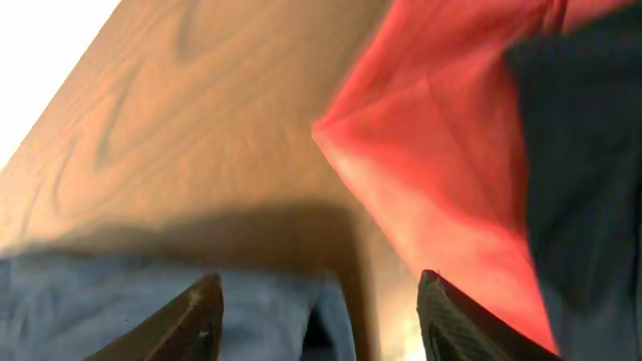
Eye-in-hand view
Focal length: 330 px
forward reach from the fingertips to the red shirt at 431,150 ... 5.4 cm.
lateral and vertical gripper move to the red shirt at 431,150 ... 4.6 cm right; 2.6 cm up.
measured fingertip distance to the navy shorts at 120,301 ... 27.2 cm.
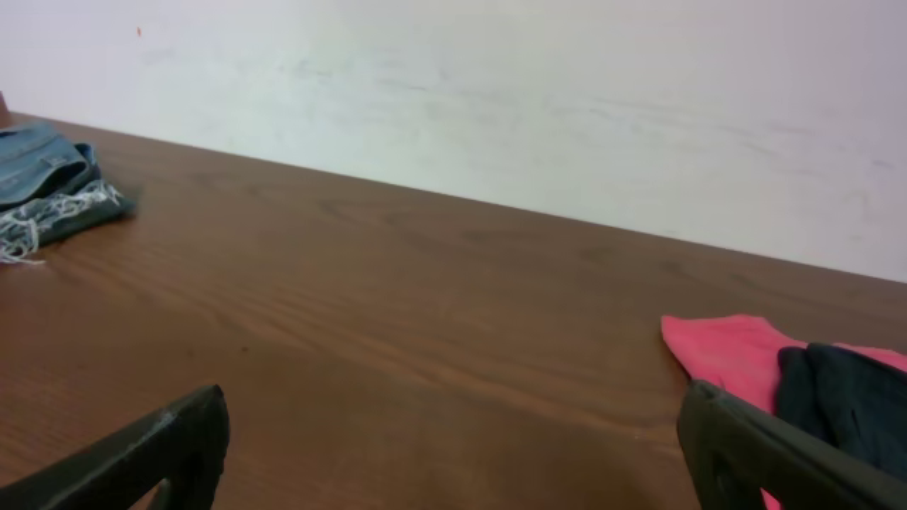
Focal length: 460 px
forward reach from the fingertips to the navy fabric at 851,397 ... 16.0 cm.
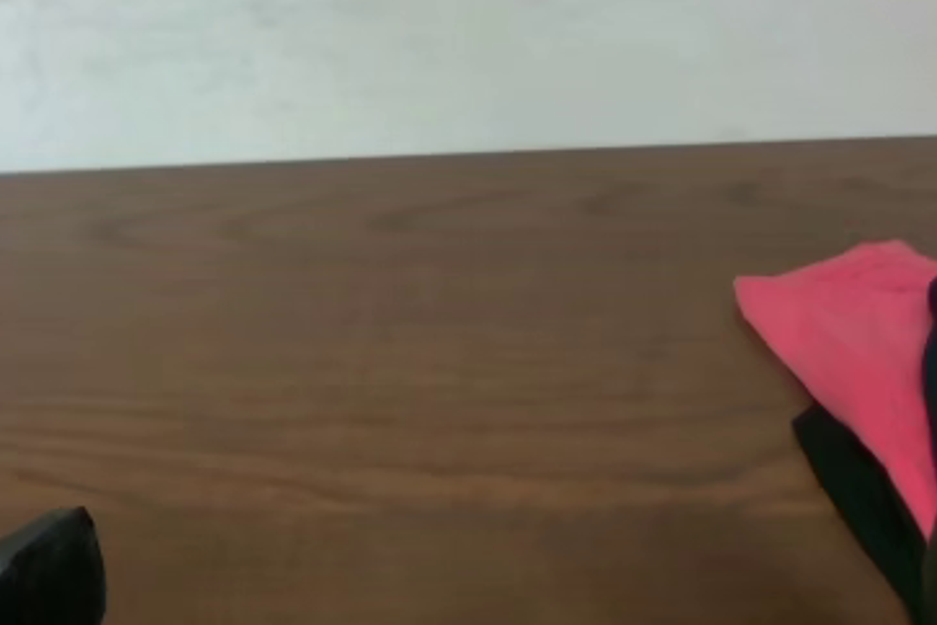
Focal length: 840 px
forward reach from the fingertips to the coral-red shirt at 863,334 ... 25.3 cm.
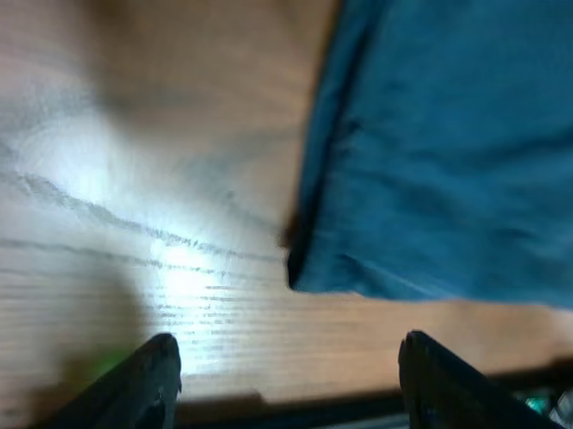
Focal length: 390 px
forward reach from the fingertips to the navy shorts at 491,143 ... 15.4 cm.
